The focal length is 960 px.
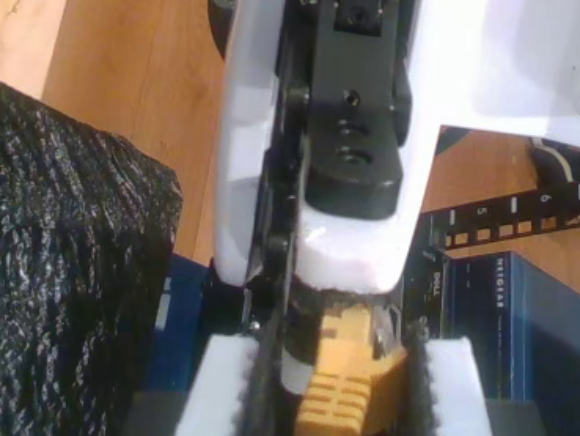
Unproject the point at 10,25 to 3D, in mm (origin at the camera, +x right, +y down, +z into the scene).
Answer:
(-208, -143, 722)

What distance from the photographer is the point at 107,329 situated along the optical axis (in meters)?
0.618

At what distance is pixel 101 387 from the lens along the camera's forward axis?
2.006ft

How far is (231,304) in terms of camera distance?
0.727 metres

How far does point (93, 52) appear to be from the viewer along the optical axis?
6.220 ft

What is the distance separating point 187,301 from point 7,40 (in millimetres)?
236

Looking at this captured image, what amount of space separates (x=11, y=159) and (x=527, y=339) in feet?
1.060

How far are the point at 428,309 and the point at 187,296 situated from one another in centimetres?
20.9

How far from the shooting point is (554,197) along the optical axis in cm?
59.0

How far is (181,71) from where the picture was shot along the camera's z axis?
6.810ft

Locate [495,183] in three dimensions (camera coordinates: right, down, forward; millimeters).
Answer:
(655, -109, 3016)

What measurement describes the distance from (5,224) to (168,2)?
5.201 feet

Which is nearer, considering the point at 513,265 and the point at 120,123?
the point at 513,265

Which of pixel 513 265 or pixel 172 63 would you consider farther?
pixel 172 63

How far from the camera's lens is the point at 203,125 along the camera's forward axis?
2105mm

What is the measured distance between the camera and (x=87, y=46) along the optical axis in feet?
6.183
